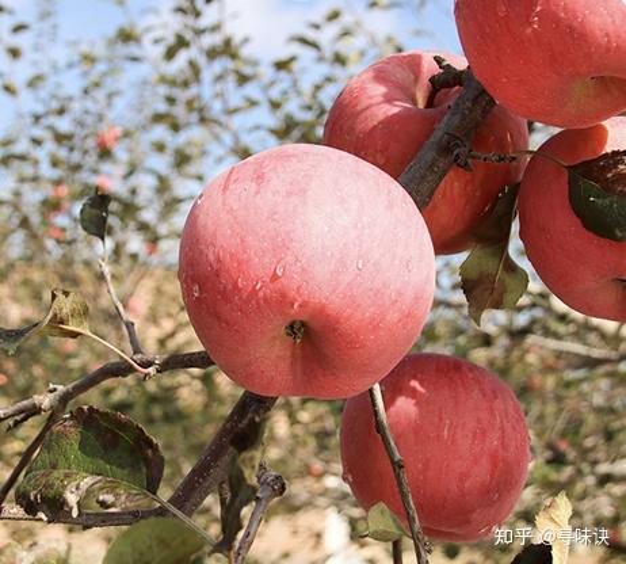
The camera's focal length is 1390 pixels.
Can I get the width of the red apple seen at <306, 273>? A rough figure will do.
8 cm
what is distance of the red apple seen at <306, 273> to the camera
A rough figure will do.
44 cm
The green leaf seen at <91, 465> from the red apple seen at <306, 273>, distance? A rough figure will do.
10 cm
